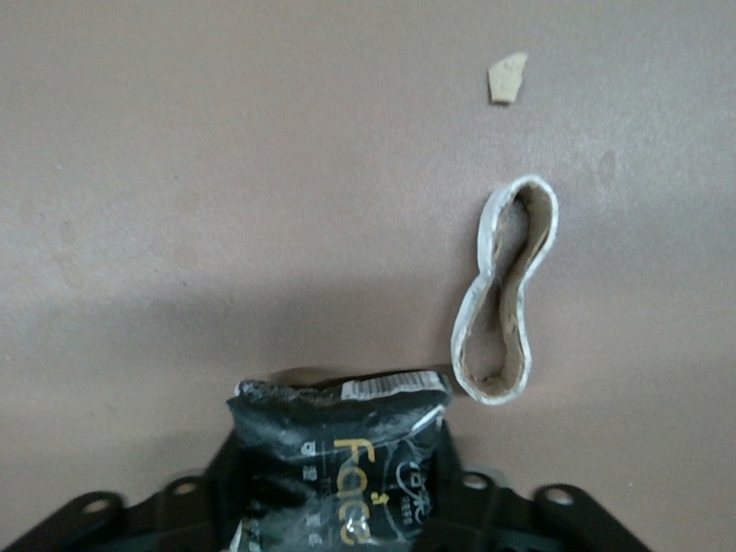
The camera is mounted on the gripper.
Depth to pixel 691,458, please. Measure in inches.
The camera is 6.0 inches from pixel 691,458.
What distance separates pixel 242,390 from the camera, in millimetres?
Pixel 242,390 sits about 141 millimetres away.
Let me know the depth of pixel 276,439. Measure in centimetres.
That's 12.9 centimetres.
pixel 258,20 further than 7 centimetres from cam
Yes.
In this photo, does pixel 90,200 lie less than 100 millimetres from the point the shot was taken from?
No.
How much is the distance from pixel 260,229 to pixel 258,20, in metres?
I get 0.073 metres.
